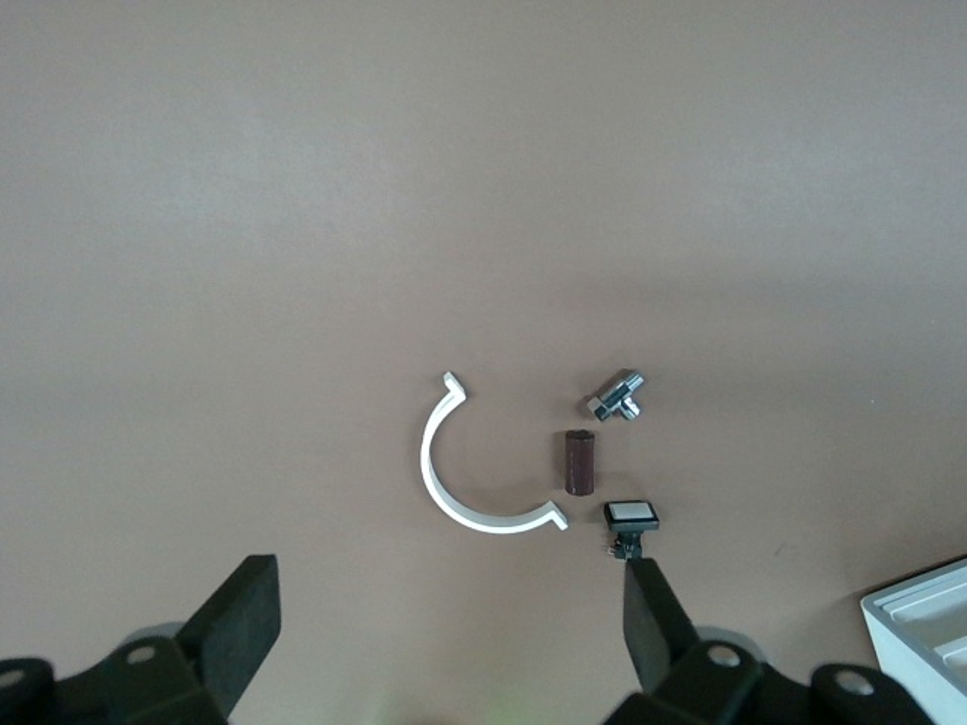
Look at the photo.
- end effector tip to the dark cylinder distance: 42.5 cm
